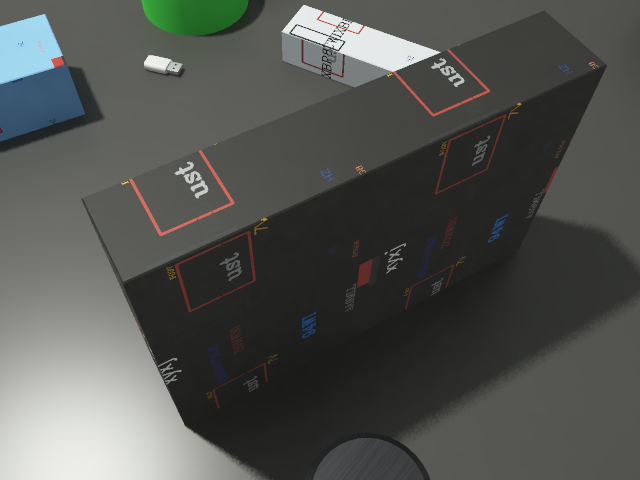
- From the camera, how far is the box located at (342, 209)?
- 36.8 cm
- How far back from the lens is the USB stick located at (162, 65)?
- 66.7 cm
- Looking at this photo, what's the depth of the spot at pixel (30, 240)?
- 56.4 cm
